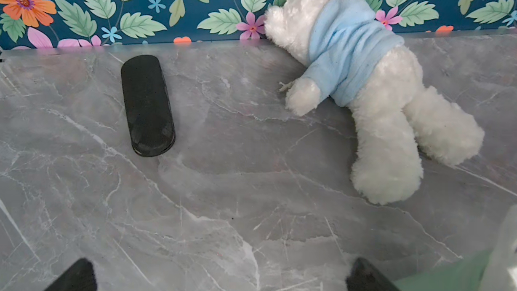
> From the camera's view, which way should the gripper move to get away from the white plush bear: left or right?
left
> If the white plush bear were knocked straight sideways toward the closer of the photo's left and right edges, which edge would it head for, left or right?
right
